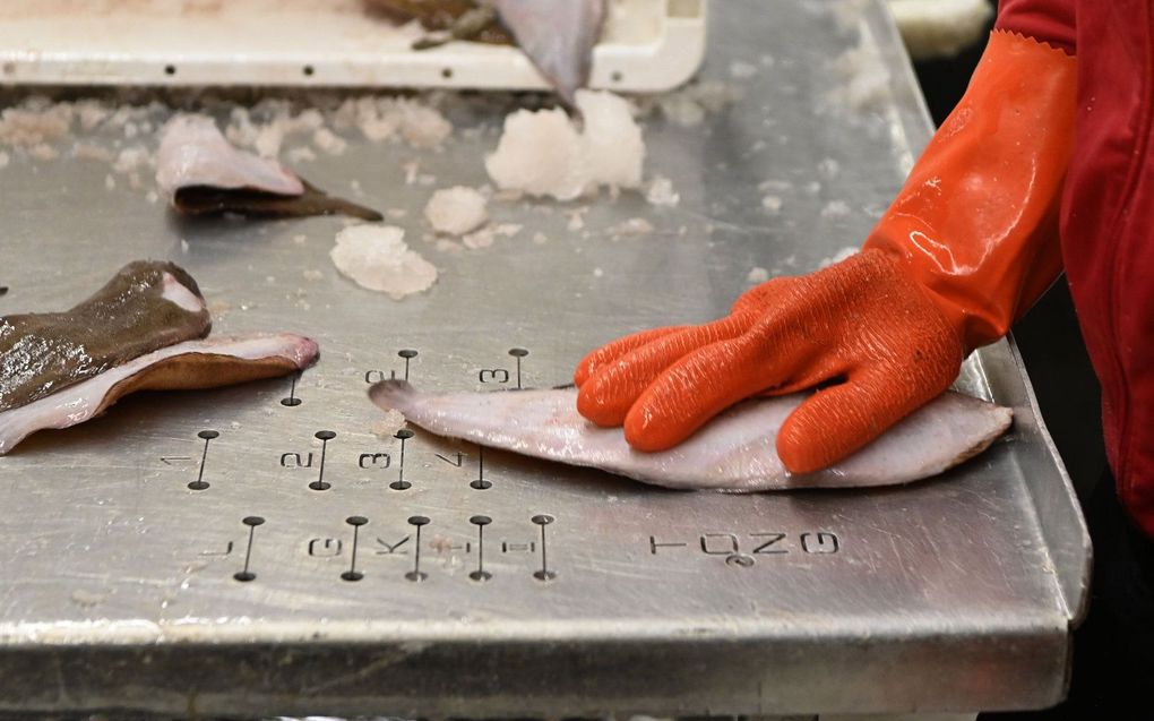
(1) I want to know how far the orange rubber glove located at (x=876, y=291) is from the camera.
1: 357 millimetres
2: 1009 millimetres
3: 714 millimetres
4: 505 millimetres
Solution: 2
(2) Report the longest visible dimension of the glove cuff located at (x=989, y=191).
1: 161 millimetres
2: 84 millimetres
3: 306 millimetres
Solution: 1
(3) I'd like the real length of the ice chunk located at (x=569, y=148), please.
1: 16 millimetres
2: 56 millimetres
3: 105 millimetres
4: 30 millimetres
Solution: 3
